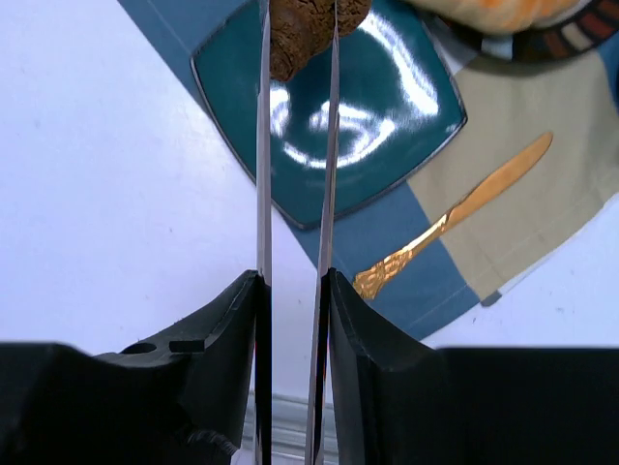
How much is the distance from the point at x=26, y=227 to the gold knife at x=455, y=218? Don't guess: give 'unknown' if it isn't shown. -> roughly 0.383 meters
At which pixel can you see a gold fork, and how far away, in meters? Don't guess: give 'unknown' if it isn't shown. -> unknown
is the camera less than 0.57 meters away from the teal square plate at x=386, y=126
Don't guess: give 'unknown' if it isn't shown. -> yes
Find any bread and give the pixel. Don't guess: give 'unknown' if it isn't shown. -> x=301, y=29
